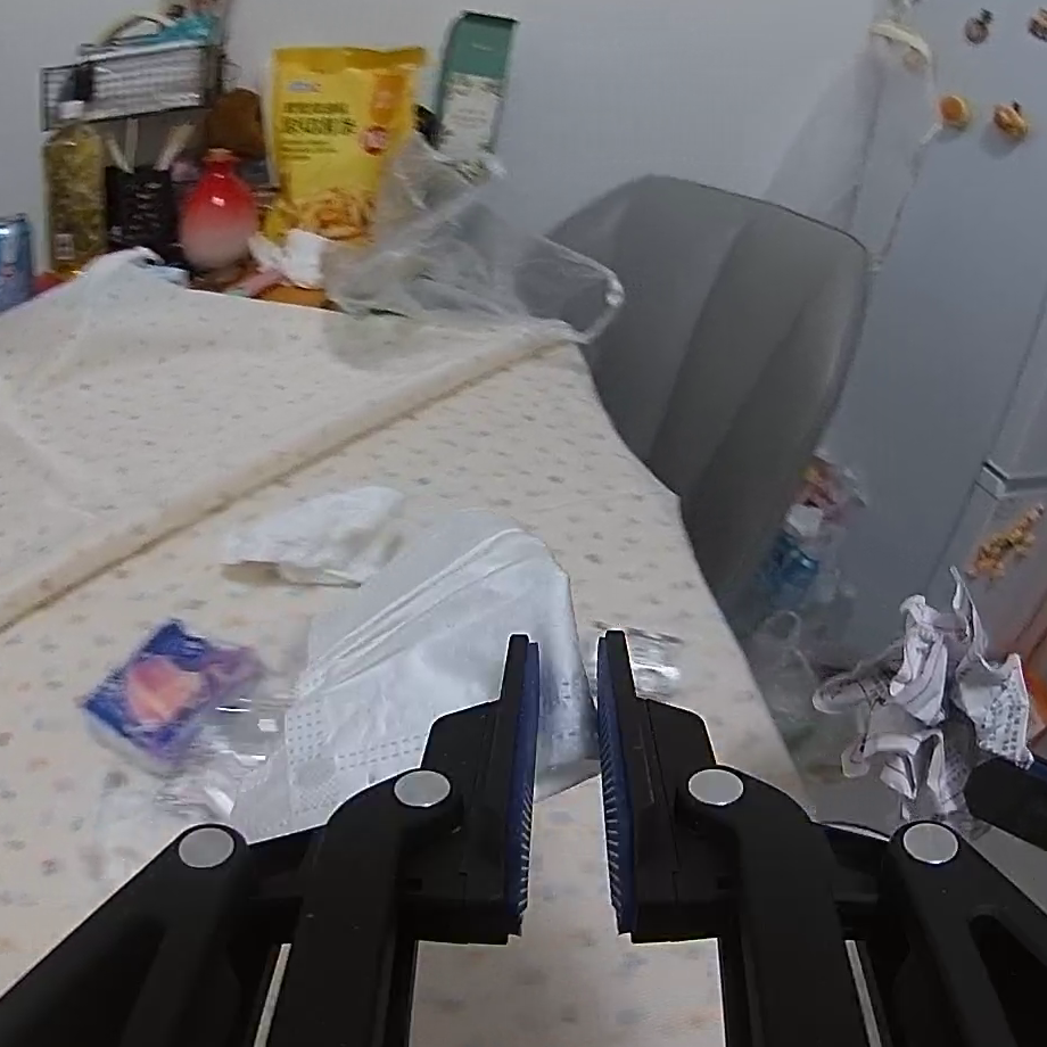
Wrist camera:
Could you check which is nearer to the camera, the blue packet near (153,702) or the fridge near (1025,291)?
The blue packet

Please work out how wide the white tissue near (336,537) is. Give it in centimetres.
About 4 centimetres

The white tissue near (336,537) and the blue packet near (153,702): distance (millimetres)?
About 127 millimetres

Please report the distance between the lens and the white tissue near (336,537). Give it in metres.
About 0.34 metres

